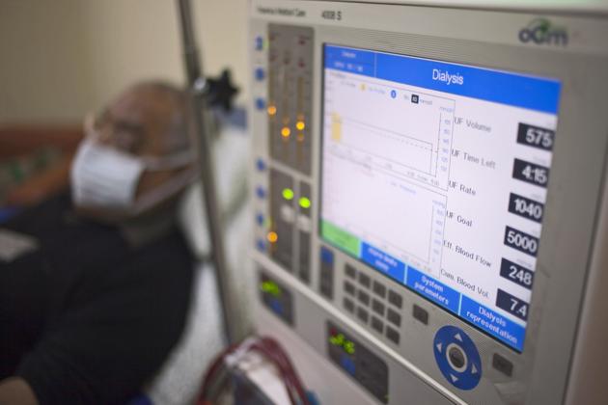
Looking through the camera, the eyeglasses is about one hundred twenty-nine centimetres away.
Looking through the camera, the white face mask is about one hundred twenty-seven centimetres away.
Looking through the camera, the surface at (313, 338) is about ninety-five centimetres away.
